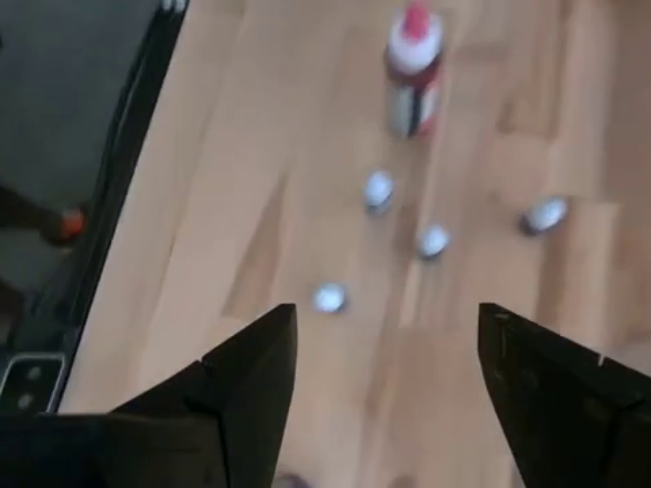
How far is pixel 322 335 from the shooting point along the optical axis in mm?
306

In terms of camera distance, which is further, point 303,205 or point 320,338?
point 303,205

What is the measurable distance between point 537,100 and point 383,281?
0.177 metres

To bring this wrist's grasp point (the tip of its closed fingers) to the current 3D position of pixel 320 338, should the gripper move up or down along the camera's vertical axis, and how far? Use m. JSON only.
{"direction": "down", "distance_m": 0.047}

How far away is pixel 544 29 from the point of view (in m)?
0.326

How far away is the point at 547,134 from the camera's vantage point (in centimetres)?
31.0

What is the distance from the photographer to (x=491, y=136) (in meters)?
0.316

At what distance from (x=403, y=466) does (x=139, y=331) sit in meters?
0.207

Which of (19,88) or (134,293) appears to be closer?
(134,293)

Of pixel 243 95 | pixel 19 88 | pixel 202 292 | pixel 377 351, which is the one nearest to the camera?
pixel 377 351

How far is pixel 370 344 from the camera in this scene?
299mm

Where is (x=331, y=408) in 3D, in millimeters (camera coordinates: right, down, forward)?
(4, 111, 295)

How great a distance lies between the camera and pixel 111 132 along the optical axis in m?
0.362

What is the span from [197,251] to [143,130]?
0.113 meters

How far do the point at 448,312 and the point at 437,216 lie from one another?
0.068 m

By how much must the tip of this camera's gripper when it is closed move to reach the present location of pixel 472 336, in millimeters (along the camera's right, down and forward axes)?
(83, 44, 182)

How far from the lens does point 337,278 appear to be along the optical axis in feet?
1.024

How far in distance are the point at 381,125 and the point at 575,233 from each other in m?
0.159

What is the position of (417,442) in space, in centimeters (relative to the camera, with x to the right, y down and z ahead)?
(6.0, 13.0, 28.2)

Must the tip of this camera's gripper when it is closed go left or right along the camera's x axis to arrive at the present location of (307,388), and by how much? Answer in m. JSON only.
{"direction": "left", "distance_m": 0.029}

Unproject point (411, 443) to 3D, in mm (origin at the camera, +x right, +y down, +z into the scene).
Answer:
(56, 131, 283)

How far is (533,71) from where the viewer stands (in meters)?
0.321

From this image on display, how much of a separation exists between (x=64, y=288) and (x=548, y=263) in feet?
1.152

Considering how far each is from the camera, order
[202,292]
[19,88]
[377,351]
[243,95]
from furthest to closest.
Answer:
[19,88]
[243,95]
[202,292]
[377,351]

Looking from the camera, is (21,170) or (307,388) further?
(21,170)

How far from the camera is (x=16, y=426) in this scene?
0.036 meters

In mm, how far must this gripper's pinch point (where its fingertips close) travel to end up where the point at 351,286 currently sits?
201
